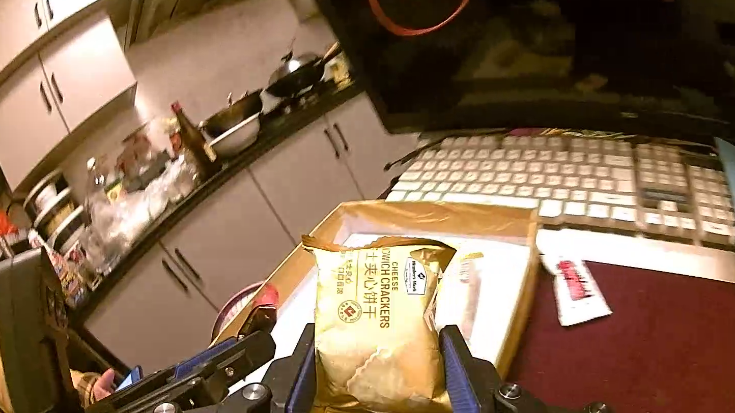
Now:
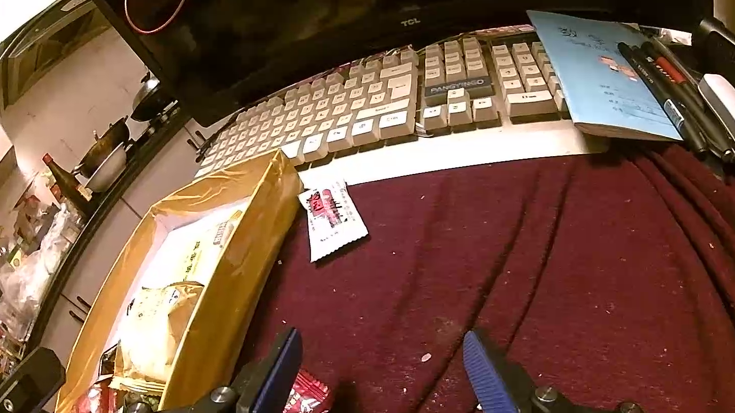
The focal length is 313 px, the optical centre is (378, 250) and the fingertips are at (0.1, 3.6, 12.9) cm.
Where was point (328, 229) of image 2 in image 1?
[577, 299]
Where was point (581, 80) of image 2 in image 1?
out of view
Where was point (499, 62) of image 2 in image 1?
[696, 184]
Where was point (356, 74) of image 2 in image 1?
[580, 149]
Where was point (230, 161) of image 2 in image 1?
[446, 189]
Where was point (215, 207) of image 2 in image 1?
[430, 231]
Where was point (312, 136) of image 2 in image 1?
[548, 200]
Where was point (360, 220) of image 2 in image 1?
[603, 299]
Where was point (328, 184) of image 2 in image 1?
[568, 254]
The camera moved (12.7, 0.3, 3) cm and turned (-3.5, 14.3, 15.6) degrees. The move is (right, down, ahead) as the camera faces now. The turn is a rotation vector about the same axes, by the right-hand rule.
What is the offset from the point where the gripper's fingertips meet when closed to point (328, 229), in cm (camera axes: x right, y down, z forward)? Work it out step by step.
Match in image 1: (577, 299)
Lens distortion: too large to triangulate
Depth ≈ 19.1 cm
Right of the camera = (x − centre x) × depth / focal length = (328 − 378) × 19.1 / 313 = -3.1 cm
Down from the camera = (y − centre y) × depth / focal length = (229 − 250) × 19.1 / 313 = -1.3 cm
Offset = (right, down, depth) − fingertips = (-3.1, -1.3, 19.1) − (0.1, 3.6, 12.9) = (-3.2, -4.9, 6.2) cm
If I closed now, would that point be between the fingertips? no
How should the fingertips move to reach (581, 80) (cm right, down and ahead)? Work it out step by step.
Match in image 1: out of view, so can't triangulate
Depth ≈ 14.8 cm
Right of the camera ≈ 13.1 cm
Down from the camera ≈ -10.9 cm
Offset = (right, down, depth) − fingertips = (13.1, -10.9, 14.8) − (0.1, 3.6, 12.9) = (13.0, -14.5, 1.9) cm
If I closed now, would that point be between the fingertips? no
